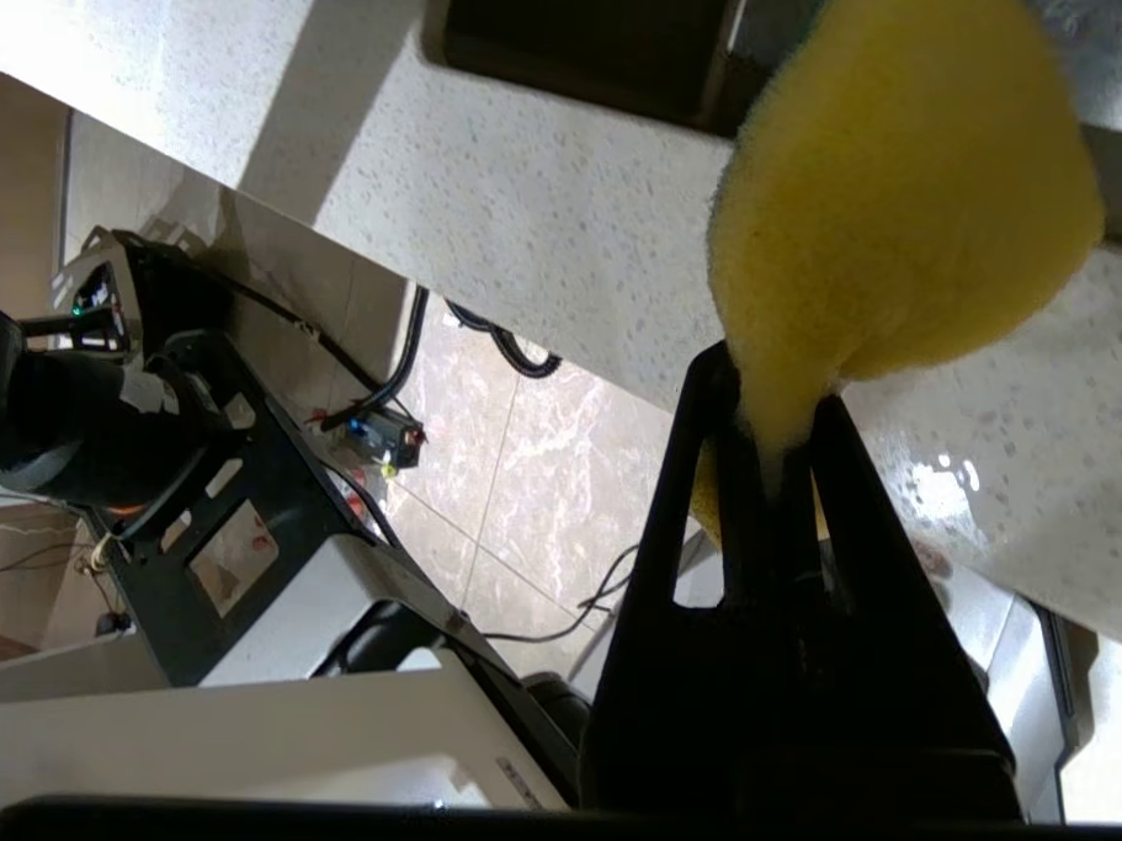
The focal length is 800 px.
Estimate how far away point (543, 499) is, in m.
1.554
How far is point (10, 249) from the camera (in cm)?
264.5
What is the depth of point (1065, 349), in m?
0.228
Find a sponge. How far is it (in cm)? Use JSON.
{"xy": [909, 212], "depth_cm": 11.5}
